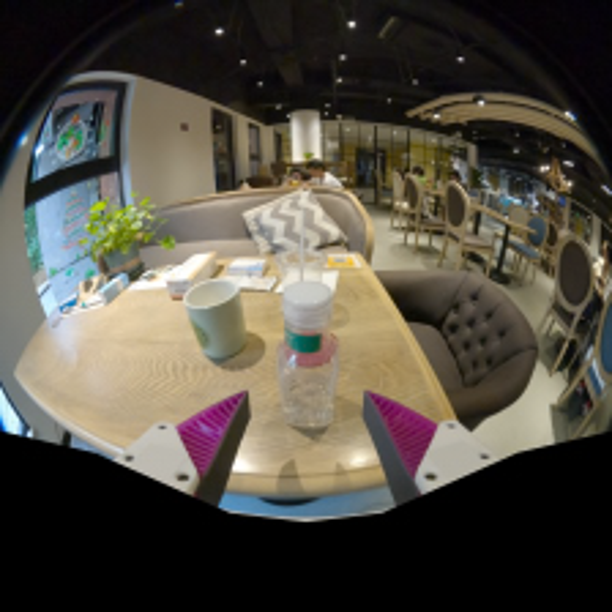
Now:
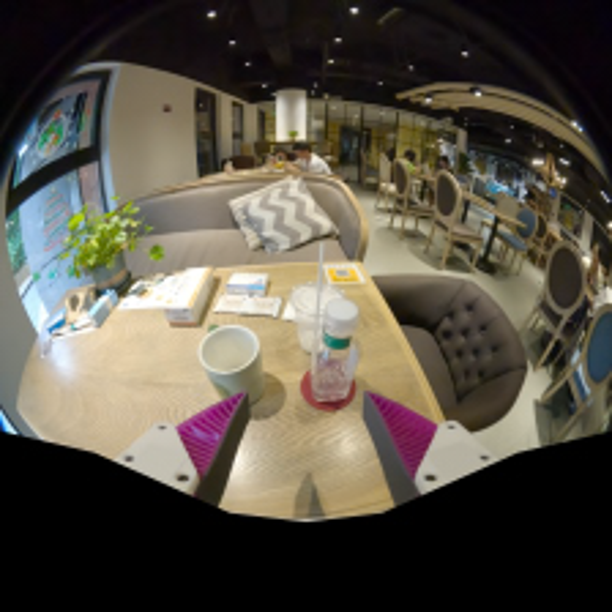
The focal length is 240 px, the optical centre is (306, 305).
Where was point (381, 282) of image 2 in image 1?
[383, 277]
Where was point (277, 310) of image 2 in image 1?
[271, 285]
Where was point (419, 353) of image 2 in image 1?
[424, 347]
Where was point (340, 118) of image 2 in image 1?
[354, 140]
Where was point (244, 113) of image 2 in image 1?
[260, 135]
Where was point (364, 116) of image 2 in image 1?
[377, 136]
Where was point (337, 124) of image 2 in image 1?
[352, 146]
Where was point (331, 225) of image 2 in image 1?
[340, 233]
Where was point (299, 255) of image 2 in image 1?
hidden
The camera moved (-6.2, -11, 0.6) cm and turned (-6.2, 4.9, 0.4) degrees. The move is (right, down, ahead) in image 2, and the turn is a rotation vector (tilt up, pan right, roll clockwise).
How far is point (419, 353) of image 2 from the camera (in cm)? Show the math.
In image 1: (424, 347)
Lens distortion: too large to triangulate
Depth by eye ≈ 75.4 cm
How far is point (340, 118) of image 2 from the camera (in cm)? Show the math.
In image 1: (354, 140)
Lens distortion: too large to triangulate
Depth by eye ≈ 456.6 cm
